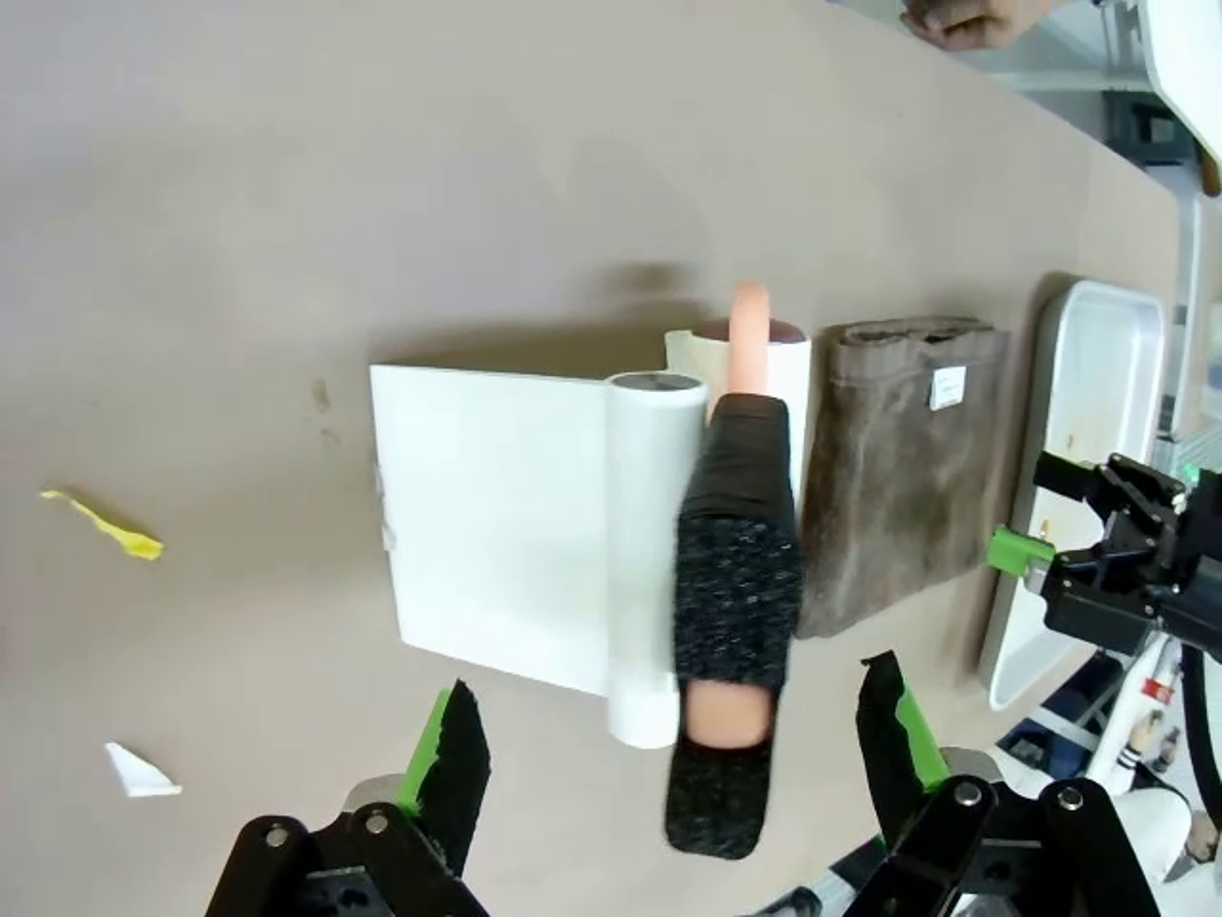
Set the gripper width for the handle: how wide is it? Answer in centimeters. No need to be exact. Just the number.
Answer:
2
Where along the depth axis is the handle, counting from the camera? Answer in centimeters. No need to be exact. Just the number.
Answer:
11
